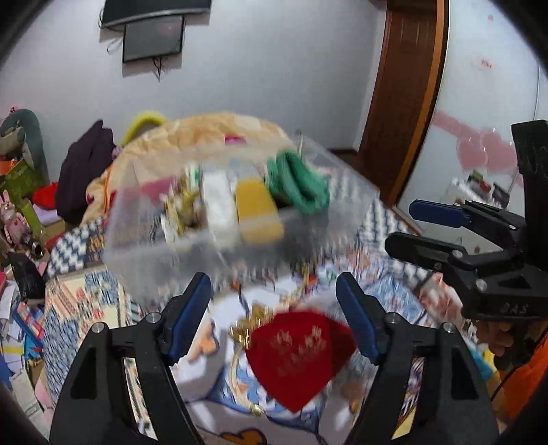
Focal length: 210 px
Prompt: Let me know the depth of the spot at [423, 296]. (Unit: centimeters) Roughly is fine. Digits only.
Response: 19

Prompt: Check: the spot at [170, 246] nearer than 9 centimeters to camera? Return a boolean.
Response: False

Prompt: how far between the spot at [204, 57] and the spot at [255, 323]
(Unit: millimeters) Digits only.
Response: 1558

